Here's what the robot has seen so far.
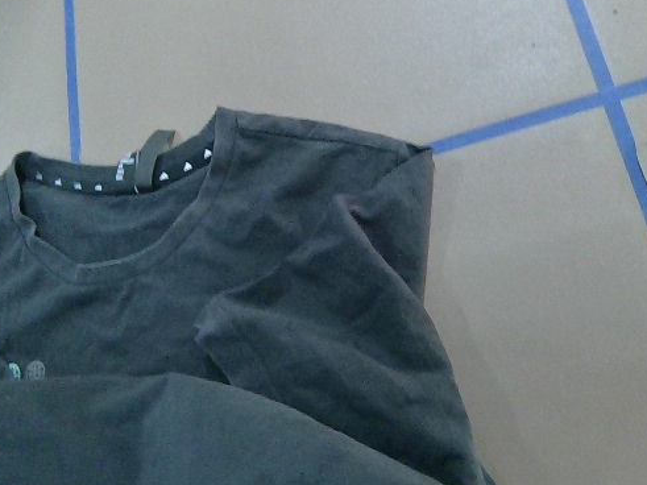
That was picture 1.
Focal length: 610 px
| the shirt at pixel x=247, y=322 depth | 400 millimeters |
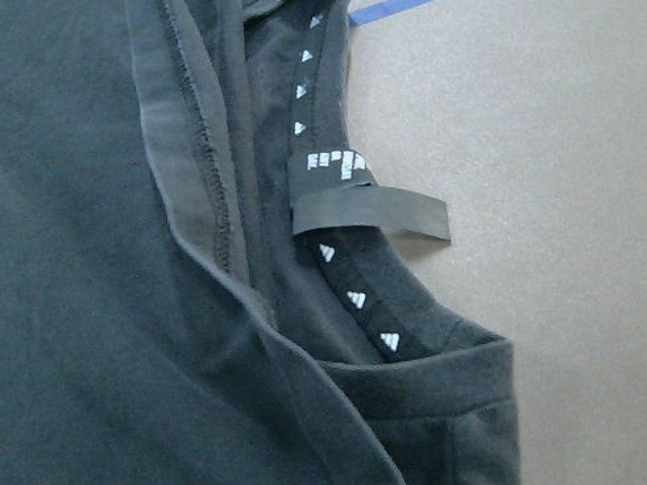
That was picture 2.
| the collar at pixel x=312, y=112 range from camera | 240 millimeters |
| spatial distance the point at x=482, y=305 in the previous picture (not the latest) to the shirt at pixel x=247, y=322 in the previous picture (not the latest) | 151 millimeters |
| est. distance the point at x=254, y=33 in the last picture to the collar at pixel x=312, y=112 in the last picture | 56 millimeters |
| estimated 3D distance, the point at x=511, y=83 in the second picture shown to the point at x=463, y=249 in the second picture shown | 76 millimeters |
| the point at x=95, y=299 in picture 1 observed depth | 451 millimeters |
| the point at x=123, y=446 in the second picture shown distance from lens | 182 millimeters |
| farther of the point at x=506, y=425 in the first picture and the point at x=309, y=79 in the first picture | the point at x=309, y=79 in the first picture |
